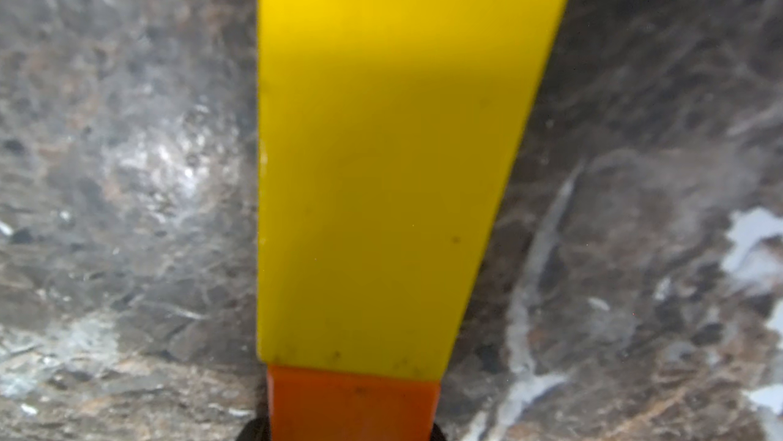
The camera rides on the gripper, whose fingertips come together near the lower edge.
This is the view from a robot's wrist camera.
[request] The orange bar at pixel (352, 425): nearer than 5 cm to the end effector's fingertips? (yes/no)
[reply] yes
